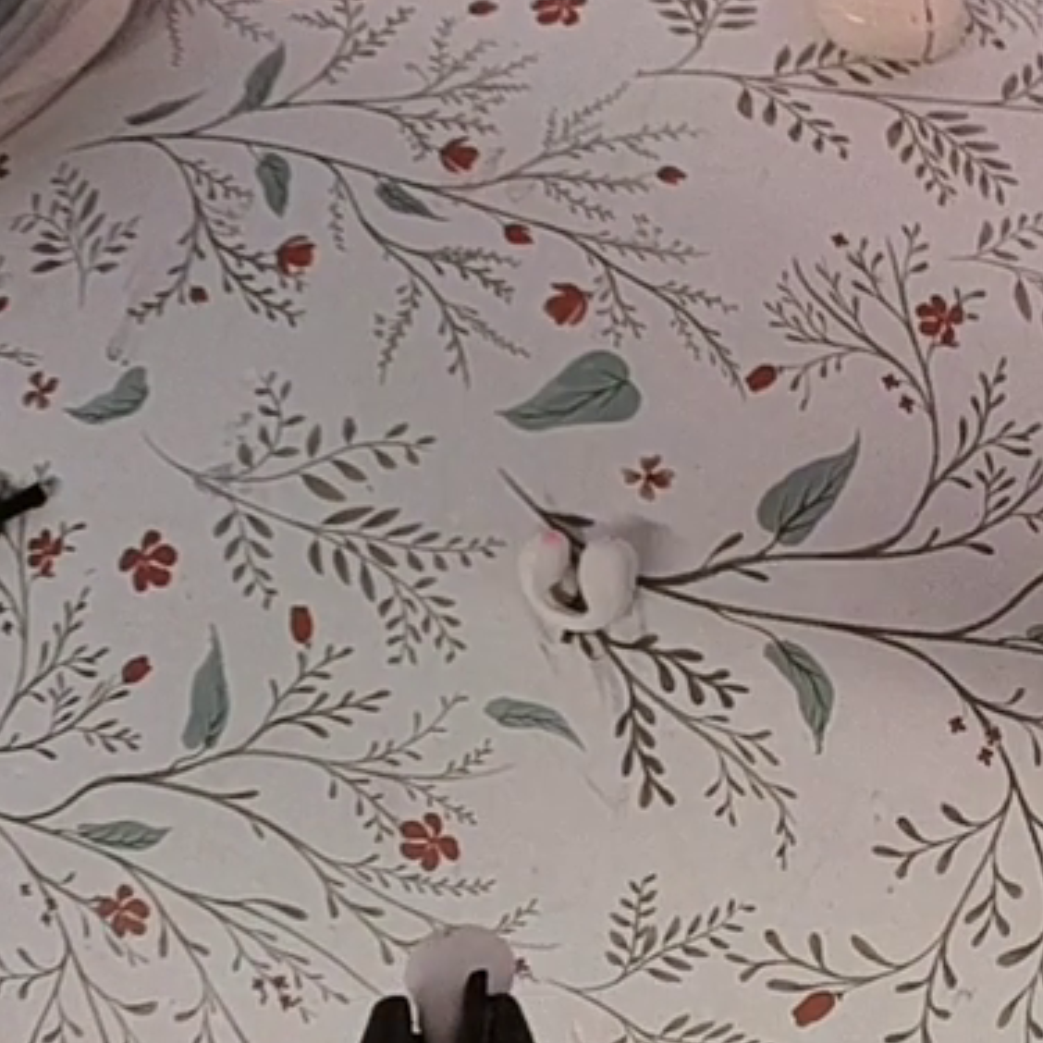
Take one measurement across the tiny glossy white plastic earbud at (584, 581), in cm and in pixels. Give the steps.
True size ≈ 2.7 cm
Edges: (520, 581), (636, 581)
Apparent size = 636 − 520 = 116 px
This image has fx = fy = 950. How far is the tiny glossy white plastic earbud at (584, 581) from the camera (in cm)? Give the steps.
Distance = focal length × true size ÷ apparent size = 950 × 2.7 ÷ 116 = 22.1 cm
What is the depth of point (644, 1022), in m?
0.201
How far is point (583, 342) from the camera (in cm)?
23.0
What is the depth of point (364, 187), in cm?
25.1
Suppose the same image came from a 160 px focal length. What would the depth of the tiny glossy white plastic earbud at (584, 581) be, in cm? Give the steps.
Distance = focal length × true size ÷ apparent size = 160 × 2.7 ÷ 116 = 3.7 cm
